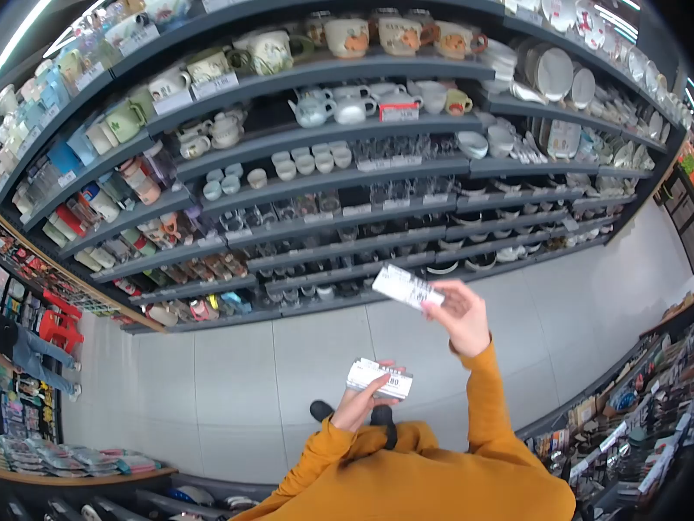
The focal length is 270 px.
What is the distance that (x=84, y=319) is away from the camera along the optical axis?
164.7cm

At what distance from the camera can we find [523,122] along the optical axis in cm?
88.0

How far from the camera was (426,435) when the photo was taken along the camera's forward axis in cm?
53.5

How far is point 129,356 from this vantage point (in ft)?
4.99

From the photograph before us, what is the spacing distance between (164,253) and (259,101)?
2.394 ft

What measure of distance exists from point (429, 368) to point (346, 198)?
47.10 inches

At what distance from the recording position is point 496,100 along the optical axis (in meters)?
0.57

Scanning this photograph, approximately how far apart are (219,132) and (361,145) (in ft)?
1.40

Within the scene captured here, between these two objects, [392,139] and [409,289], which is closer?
[409,289]

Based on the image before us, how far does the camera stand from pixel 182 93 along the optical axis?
425 mm

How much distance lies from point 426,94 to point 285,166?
0.46 meters

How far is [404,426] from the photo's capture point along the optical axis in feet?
1.97

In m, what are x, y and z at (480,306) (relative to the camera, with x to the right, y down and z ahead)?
(0.183, 0.061, 0.327)

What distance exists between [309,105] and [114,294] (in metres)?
1.47

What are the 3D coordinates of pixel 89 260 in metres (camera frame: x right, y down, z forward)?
(-1.226, -0.012, 0.822)

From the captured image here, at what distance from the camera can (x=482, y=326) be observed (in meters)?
0.32

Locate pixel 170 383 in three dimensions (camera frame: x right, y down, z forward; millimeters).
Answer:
(-1245, 876, 1438)

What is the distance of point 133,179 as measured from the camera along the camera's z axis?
23.32 inches

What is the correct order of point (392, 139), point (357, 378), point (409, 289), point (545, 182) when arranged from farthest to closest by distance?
point (545, 182) → point (392, 139) → point (357, 378) → point (409, 289)

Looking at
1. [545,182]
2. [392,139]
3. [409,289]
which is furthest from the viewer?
[545,182]

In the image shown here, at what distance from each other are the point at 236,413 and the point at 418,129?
5.731 feet
